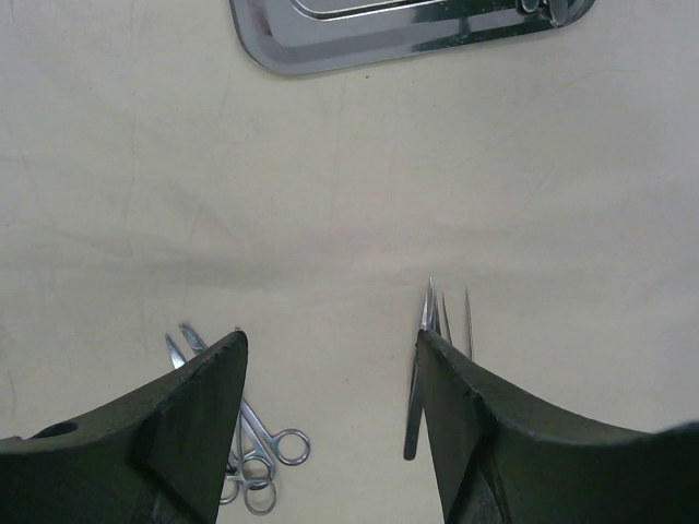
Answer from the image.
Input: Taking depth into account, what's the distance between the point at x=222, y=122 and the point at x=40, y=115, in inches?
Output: Estimated: 4.6 inches.
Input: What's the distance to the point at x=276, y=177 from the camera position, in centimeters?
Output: Roughly 29.2 centimeters.
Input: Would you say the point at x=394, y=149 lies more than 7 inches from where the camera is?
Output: Yes
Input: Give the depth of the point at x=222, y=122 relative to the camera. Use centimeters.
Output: Approximately 28.5 centimeters.
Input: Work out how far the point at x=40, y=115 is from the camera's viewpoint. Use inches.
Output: Its depth is about 10.8 inches.
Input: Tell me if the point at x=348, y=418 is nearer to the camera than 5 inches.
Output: No
